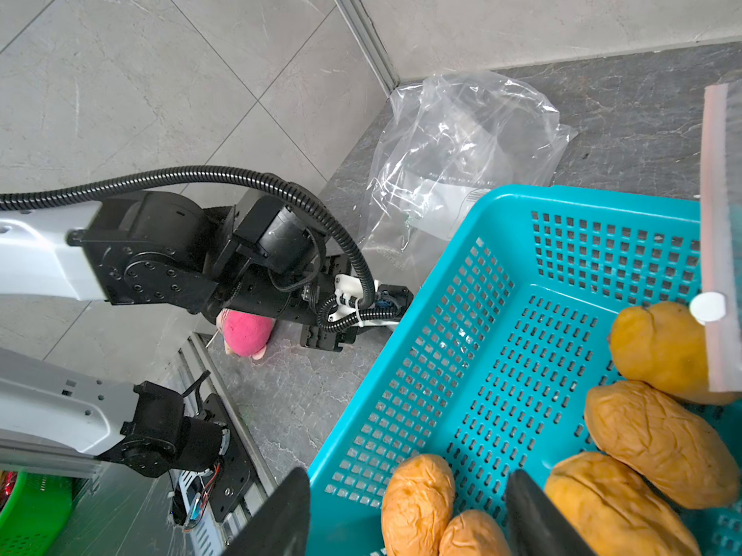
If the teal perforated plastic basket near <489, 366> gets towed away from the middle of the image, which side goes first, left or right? right
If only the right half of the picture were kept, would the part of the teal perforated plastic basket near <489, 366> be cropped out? no
